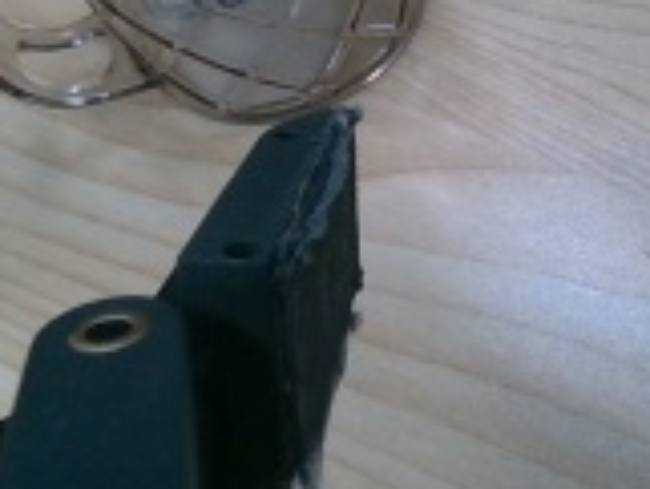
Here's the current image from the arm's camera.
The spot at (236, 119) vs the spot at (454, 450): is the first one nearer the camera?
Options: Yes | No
No
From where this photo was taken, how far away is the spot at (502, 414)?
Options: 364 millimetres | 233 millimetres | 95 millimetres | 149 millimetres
149 millimetres
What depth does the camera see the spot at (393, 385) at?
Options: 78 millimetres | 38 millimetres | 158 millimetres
158 millimetres
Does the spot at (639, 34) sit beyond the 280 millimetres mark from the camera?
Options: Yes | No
No
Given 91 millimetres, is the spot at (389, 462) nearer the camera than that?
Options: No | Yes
No
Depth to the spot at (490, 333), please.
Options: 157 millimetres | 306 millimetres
157 millimetres
